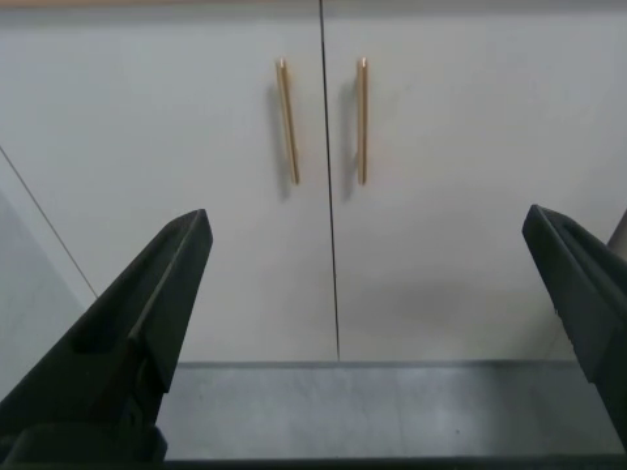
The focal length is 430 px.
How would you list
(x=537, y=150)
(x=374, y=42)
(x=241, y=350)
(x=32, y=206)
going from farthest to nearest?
(x=241, y=350) → (x=32, y=206) → (x=537, y=150) → (x=374, y=42)

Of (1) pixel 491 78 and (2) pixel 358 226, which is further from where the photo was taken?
(2) pixel 358 226

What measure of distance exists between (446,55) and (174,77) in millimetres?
280

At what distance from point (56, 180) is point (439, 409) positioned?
0.762 m

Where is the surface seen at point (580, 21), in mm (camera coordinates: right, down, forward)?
(259, -208, 399)

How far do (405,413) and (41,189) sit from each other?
725 mm

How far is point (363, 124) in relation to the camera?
0.457 meters

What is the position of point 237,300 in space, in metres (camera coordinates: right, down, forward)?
(-0.123, 0.107, 0.699)

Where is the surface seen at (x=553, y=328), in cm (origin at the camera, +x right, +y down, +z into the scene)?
(42.7, 16.7, 73.2)

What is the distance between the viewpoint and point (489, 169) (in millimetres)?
517

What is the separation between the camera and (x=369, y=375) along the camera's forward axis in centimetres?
90.3

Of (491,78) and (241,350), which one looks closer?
(491,78)

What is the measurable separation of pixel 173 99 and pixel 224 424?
64.1cm

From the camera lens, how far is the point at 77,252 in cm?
63.1

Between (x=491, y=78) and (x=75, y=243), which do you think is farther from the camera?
(x=75, y=243)

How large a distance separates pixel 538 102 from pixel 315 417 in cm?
68.4

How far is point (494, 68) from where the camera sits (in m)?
0.434

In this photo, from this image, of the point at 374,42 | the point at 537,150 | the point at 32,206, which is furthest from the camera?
the point at 32,206

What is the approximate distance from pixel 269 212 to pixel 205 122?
0.470 ft

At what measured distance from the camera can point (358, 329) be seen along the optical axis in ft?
2.460

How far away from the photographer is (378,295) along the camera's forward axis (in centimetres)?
68.4

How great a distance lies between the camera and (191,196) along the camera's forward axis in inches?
21.95

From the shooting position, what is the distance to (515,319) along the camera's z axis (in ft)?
2.359
